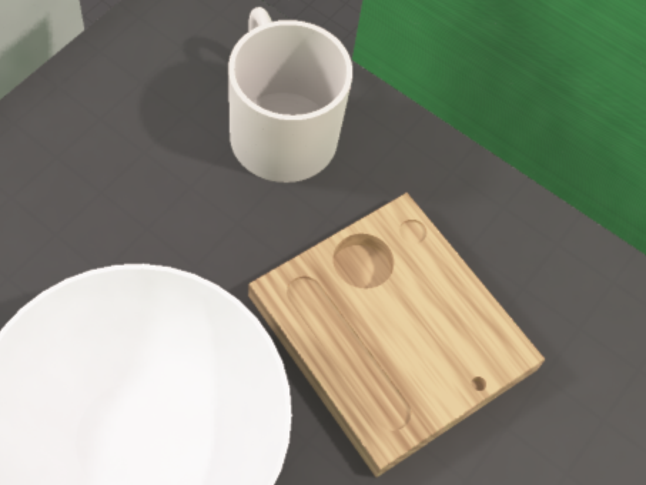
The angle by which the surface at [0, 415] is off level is 58 degrees.
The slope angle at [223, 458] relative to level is 34 degrees.
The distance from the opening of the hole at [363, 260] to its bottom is 0.7 in.
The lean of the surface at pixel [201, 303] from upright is 23 degrees.
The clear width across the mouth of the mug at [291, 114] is 3.1 in.
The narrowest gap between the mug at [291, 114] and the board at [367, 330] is 2.2 in.
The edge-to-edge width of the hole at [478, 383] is 0.4 in.
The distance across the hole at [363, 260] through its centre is 1.7 in.
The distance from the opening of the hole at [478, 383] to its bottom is 0.3 in.
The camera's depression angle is 62 degrees.
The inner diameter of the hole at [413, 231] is 0.8 in.
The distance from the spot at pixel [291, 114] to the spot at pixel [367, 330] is 7.4 in.
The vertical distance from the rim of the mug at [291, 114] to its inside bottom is 3.1 in.
